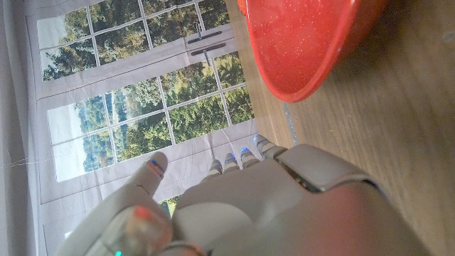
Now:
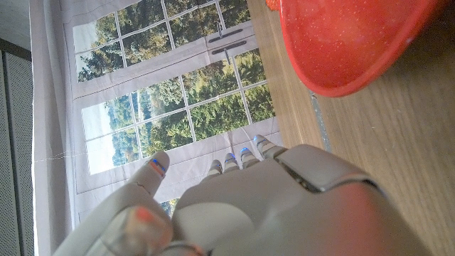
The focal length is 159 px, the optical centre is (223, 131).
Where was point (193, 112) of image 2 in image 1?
[172, 114]
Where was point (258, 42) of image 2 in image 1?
[237, 45]
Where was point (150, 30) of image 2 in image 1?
[126, 28]
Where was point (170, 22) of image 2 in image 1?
[148, 21]
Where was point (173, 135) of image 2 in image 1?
[151, 138]
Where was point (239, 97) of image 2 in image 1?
[219, 99]
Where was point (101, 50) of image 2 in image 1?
[70, 46]
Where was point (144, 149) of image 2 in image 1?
[119, 153]
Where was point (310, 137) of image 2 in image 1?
[283, 139]
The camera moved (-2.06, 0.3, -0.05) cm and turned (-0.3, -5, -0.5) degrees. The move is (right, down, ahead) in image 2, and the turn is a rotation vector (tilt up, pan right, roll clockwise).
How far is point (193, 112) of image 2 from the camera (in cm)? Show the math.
Same point in image 1: (172, 114)
Lens distortion: small
Corrected for the turn = (172, 114) rotated by (0.3, 5, 0.5) degrees = (187, 113)
Shift in x = 187 - 193 = -6 px, too small to triangulate
Depth by eye ≈ 54.9 cm
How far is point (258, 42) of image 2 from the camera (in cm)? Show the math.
Same point in image 1: (237, 45)
Lens distortion: small, but non-square pixels can throw off triangulation
Depth by eye ≈ 52.9 cm
